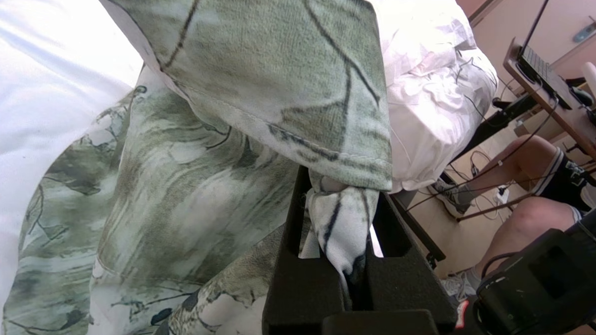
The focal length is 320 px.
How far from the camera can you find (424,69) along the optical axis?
960 mm

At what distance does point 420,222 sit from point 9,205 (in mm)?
1470

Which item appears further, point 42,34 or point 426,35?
point 426,35

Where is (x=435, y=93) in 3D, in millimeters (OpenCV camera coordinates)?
(412, -223, 962)

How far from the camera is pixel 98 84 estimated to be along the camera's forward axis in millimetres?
400

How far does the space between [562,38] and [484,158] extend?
1.970 metres

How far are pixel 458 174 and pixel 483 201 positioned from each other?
205 mm

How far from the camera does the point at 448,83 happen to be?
1024 millimetres

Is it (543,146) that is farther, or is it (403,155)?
(543,146)

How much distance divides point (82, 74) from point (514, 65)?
1.073 m

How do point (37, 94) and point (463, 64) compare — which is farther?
point (463, 64)

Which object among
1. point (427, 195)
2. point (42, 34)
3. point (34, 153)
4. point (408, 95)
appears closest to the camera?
point (34, 153)

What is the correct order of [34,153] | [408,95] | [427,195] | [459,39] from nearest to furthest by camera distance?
[34,153] < [408,95] < [459,39] < [427,195]

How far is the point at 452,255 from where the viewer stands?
148.1 centimetres

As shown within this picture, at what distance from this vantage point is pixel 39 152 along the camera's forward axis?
32.2 cm

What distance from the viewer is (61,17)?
42.9cm

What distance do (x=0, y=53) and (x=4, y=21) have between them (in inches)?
2.16

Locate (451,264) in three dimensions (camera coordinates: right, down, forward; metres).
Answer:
(0.705, 0.445, 1.448)

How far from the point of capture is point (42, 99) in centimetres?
35.5

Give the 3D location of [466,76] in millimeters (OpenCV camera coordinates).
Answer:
(614, -332, 1167)

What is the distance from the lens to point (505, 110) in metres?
1.209

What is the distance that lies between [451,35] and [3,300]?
1.314 m

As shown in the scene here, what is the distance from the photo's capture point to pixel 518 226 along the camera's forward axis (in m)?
1.047
